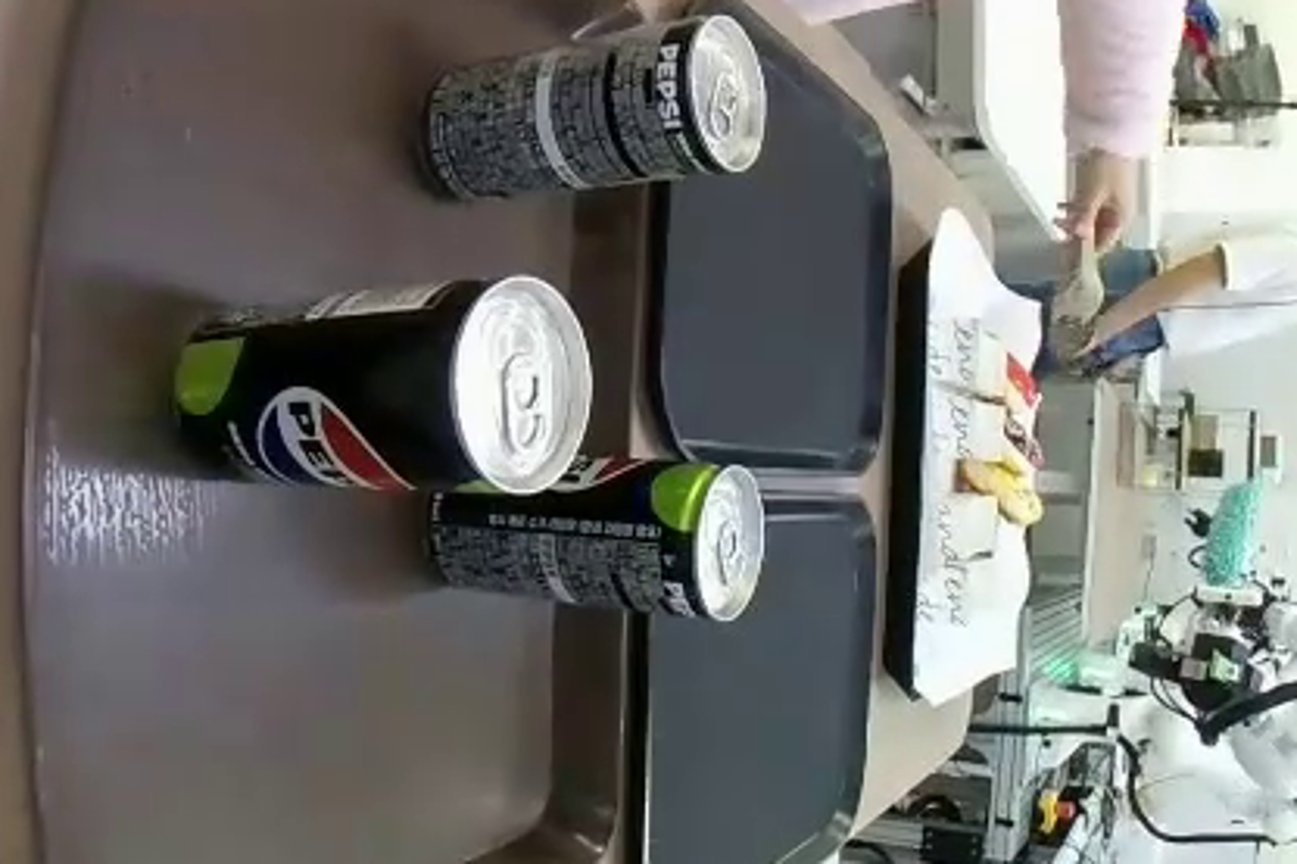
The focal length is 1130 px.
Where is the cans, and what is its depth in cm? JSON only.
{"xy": [400, 391], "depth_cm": 26.9}
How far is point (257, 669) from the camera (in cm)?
35.5
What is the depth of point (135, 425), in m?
0.299
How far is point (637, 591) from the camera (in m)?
0.375
